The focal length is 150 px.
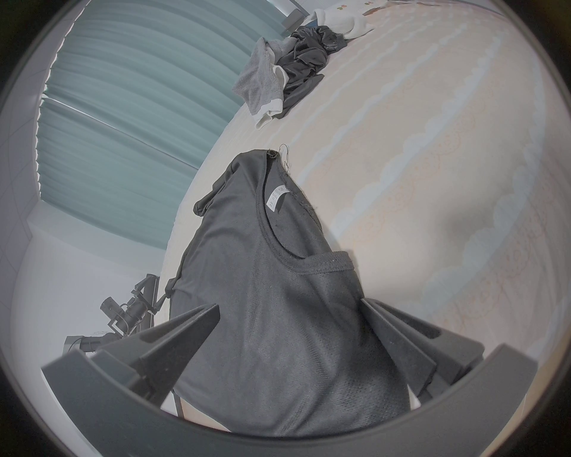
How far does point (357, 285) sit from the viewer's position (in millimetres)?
87

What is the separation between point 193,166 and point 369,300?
186.2 centimetres

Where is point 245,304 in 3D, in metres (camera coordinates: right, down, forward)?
(-0.043, 0.083, 0.155)

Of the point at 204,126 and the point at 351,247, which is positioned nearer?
the point at 351,247

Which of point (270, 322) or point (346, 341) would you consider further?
point (270, 322)

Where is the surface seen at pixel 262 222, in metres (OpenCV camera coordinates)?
(-0.025, -0.006, 0.171)

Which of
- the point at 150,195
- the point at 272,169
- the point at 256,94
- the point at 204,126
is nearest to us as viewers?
the point at 272,169

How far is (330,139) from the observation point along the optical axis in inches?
5.94

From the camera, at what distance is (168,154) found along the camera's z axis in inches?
49.86

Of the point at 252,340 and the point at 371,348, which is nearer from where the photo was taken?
the point at 371,348

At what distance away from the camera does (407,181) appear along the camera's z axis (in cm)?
8.5

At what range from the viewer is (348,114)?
14.3 centimetres

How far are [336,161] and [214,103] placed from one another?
1.582 m

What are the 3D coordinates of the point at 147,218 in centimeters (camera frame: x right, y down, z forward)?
(-189.2, -13.9, 168.7)

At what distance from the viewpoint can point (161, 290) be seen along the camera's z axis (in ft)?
2.379

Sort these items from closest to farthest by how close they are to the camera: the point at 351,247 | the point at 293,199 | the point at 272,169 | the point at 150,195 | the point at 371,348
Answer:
1. the point at 371,348
2. the point at 351,247
3. the point at 293,199
4. the point at 272,169
5. the point at 150,195

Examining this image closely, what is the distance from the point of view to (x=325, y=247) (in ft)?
0.357

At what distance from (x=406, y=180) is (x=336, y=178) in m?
0.060

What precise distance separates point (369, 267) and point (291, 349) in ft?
0.273

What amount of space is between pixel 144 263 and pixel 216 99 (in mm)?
2376

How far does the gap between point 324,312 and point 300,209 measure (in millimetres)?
86

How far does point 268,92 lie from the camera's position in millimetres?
260

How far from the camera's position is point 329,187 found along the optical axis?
0.434 feet
